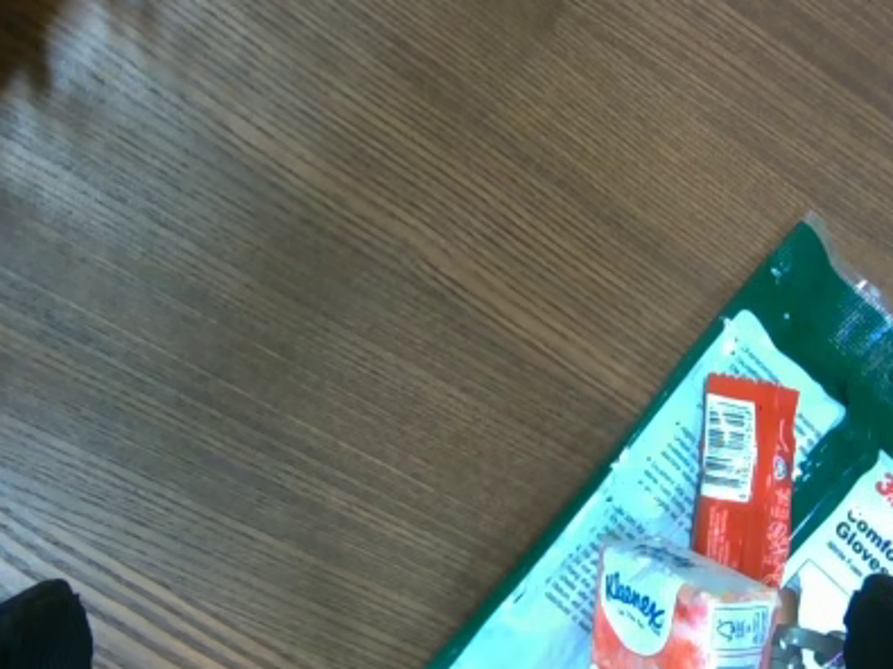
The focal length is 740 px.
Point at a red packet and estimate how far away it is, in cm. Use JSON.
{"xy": [749, 441], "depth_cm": 23.0}
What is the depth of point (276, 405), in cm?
22.3
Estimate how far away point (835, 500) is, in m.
0.250
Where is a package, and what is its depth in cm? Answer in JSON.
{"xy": [683, 611], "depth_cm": 18.9}
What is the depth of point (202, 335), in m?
0.218
